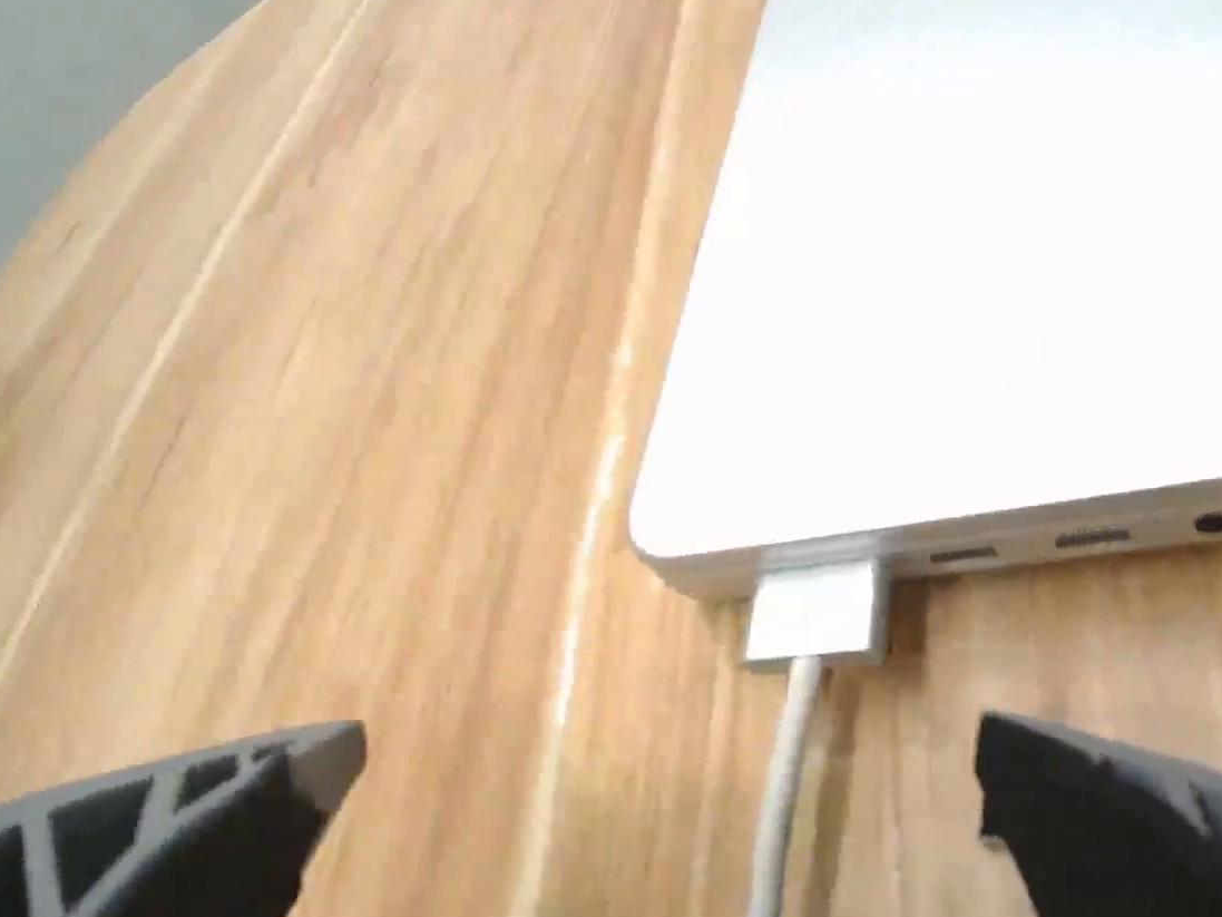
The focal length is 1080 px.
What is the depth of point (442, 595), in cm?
19.2
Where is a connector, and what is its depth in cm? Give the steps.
Location: (823, 612)
Edge pixels: (750, 616), (886, 609)
Span in pixels = sqrt((886 - 750)**2 + (616 - 609)**2) = 136 px
Physical span ~ 1.7 cm
Depth = focal length * physical span / span in pixels = 1080 * 1.7 / 136 = 13.5 cm
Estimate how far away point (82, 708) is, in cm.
23.8
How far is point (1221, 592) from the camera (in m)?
0.116
